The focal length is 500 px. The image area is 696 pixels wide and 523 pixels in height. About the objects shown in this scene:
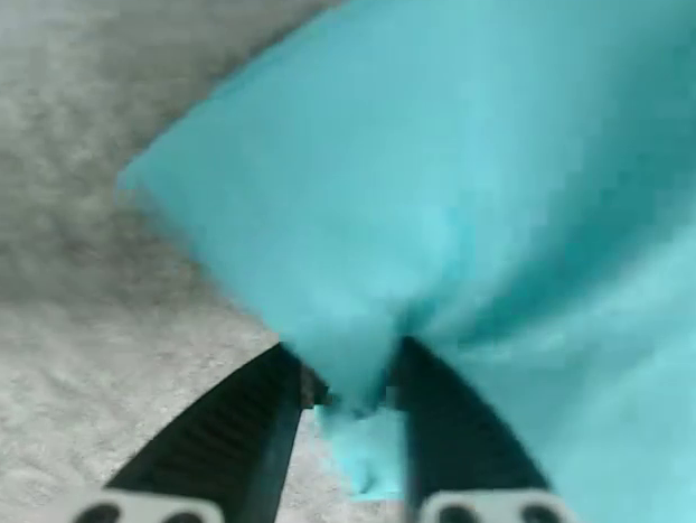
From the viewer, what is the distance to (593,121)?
10.3 cm

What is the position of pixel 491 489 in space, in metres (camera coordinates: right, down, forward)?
(0.023, 0.036, 0.080)

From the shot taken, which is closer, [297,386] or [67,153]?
[67,153]

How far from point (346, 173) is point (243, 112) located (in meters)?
0.03

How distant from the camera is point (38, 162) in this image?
9.5 cm

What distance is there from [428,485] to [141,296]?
7.2 centimetres

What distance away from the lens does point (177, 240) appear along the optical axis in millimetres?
103

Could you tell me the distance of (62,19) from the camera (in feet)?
0.26

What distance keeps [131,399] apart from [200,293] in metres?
0.04

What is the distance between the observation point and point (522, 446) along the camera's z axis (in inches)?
3.52

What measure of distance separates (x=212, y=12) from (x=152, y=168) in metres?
0.03

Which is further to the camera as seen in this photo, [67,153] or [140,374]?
[140,374]

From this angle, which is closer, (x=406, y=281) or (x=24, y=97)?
(x=24, y=97)

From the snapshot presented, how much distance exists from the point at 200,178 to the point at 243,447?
0.05m

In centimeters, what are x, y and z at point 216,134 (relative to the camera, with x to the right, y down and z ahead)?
(-2.4, -2.3, 9.1)

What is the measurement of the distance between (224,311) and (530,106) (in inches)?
3.09

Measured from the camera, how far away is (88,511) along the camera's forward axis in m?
0.07

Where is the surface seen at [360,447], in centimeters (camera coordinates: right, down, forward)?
(0.3, 4.9, 13.3)

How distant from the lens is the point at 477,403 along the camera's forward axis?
0.333 ft

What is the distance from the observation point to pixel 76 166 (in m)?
0.10

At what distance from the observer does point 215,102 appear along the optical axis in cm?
8.8

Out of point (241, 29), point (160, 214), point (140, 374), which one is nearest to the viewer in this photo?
point (241, 29)

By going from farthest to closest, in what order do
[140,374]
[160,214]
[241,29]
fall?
1. [140,374]
2. [160,214]
3. [241,29]
